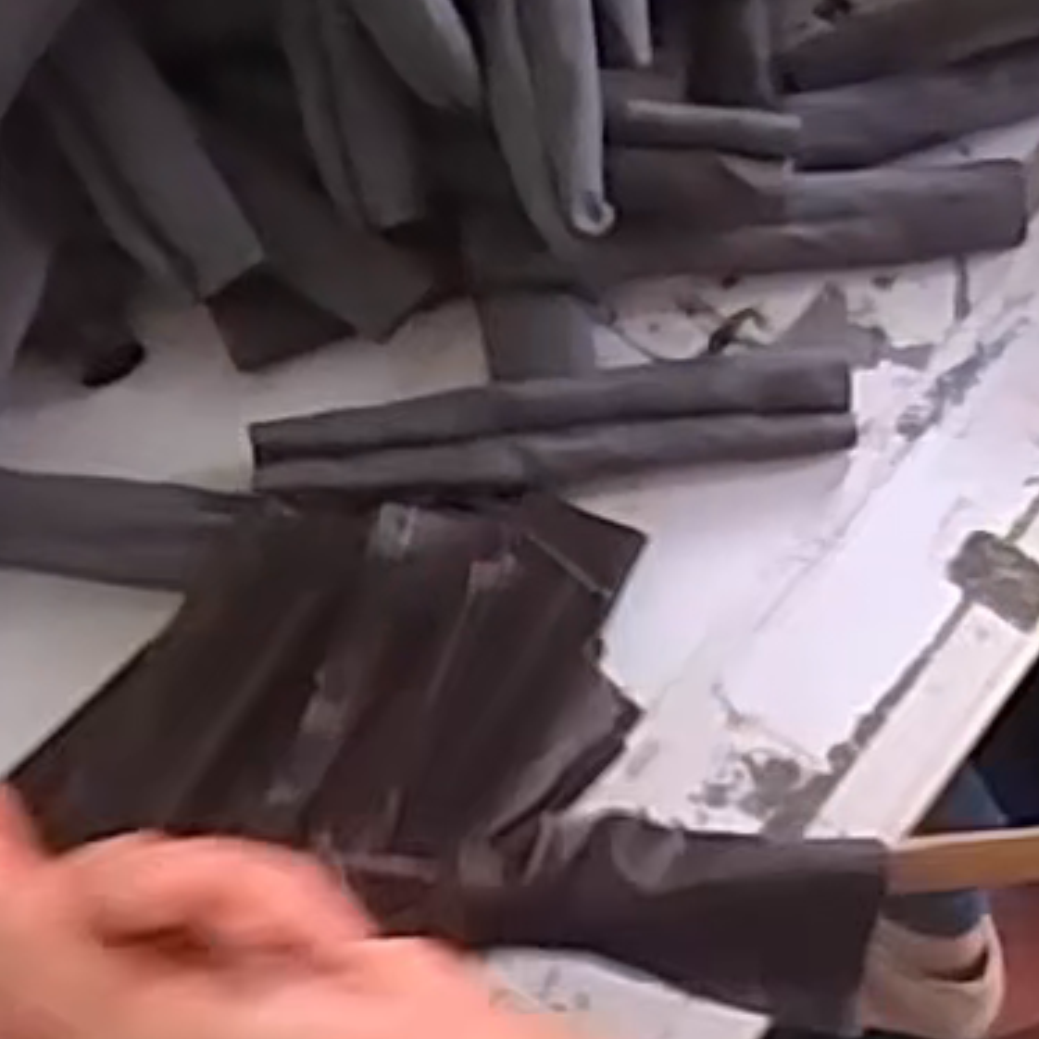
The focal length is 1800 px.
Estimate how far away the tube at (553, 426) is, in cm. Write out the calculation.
Endpoints: (251, 475), (852, 391)
Physical span ~ 19.0 cm
Span in pixels = sqrt((852 - 251)**2 + (475 - 391)**2) = 607 px
Distance = focal length * physical span / span in pixels = 1800 * 19.0 / 607 = 56.3 cm
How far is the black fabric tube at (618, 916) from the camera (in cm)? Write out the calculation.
Endpoints: (341, 871), (874, 933)
Physical span ~ 12.4 cm
Span in pixels = sqrt((874 - 341)**2 + (933 - 871)**2) = 537 px
Distance = focal length * physical span / span in pixels = 1800 * 12.4 / 537 = 41.6 cm
